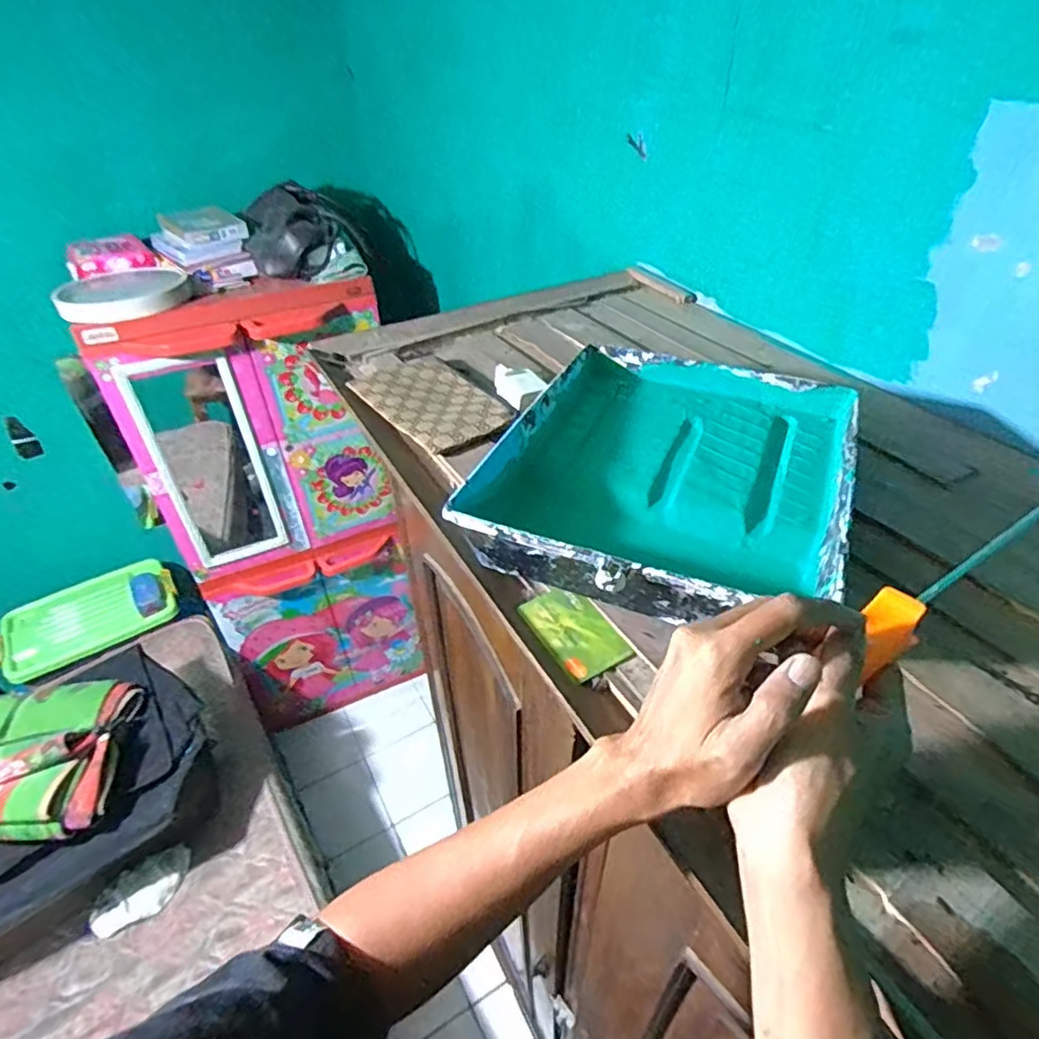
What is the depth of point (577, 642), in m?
0.475
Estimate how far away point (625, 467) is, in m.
0.538
